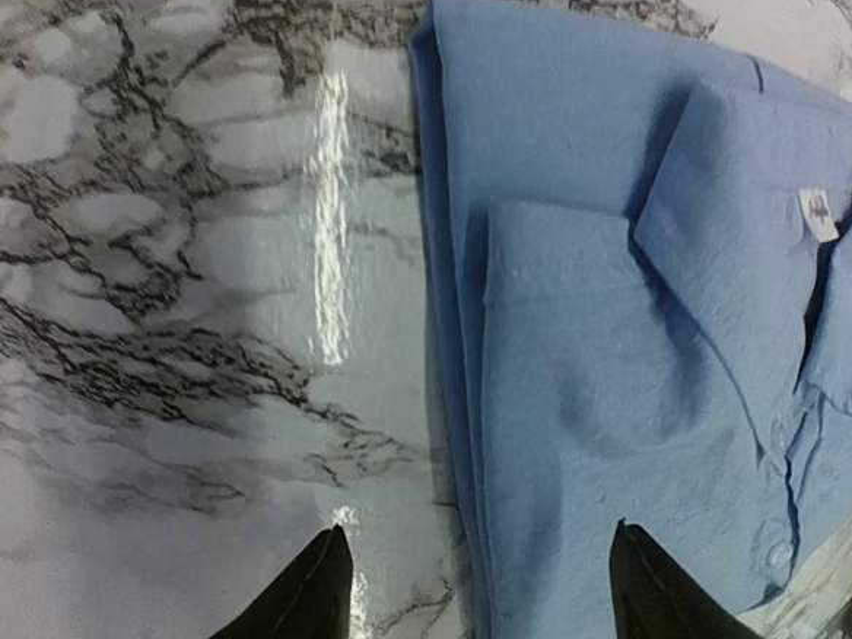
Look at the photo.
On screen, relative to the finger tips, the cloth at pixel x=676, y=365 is higher.
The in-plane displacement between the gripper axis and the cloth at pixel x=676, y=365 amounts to 0.050 m to the right and 0.022 m up.
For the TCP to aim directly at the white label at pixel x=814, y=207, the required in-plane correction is 0.120 m to the right and 0.056 m up.
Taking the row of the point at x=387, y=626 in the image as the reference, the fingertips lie above it.
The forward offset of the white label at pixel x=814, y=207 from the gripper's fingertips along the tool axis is 0.084 m.
